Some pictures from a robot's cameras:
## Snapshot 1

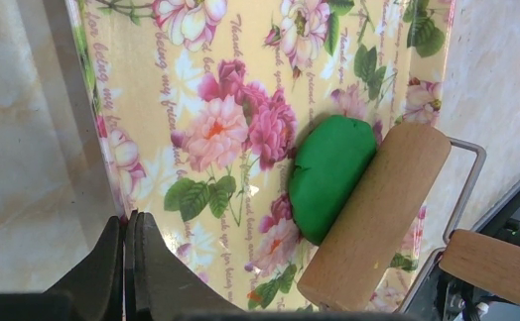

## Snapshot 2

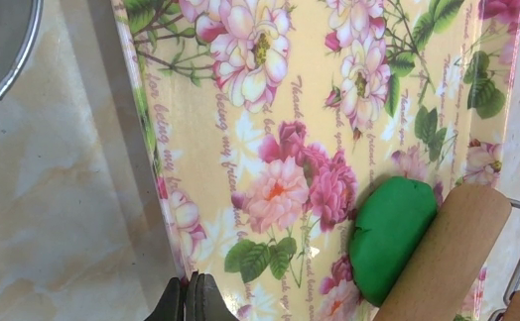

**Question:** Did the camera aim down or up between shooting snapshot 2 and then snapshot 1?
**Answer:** down

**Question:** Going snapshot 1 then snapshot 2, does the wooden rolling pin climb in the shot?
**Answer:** no

